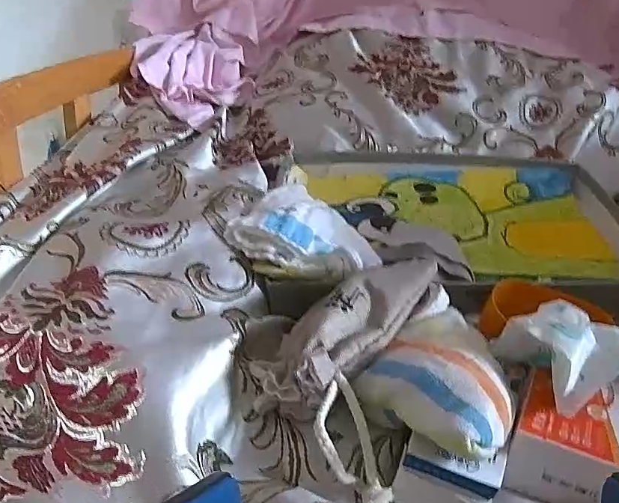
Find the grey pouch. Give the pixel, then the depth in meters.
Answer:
[355, 314], 0.337 meters

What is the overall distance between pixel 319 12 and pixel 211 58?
0.274 meters

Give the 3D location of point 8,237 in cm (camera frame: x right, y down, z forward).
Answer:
(-23.6, -2.0, 39.4)

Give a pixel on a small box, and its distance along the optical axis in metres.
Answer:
(453,478), 0.248 metres

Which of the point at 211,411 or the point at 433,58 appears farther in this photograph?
the point at 433,58

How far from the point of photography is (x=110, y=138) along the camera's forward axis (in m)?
0.656

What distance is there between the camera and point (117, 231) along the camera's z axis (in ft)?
1.320

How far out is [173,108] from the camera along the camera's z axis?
734 millimetres

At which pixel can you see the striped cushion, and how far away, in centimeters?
(438, 388), 26.6 centimeters

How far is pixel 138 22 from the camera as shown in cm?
109.8

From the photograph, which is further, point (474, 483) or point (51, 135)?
point (51, 135)

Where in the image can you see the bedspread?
(41, 291)

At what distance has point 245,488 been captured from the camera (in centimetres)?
25.9

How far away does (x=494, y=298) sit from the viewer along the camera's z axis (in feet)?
1.253

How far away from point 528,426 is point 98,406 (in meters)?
0.222

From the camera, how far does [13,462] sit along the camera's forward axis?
22.4cm

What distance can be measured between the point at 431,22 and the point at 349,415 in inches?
28.32

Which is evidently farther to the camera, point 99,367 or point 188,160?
point 188,160

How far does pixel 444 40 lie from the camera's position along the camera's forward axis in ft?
2.653

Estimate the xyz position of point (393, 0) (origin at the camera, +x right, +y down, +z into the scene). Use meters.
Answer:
(0.131, -0.463, 0.949)

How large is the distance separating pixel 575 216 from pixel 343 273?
12.51 inches
